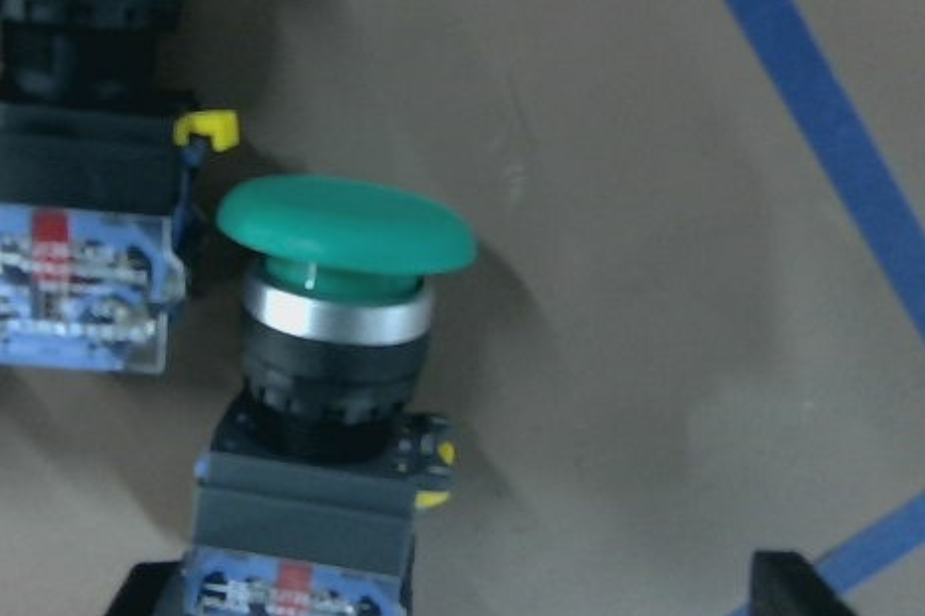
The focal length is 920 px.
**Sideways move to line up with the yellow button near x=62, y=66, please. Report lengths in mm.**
left: 56 mm

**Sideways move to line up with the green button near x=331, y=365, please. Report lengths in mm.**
left: 20 mm

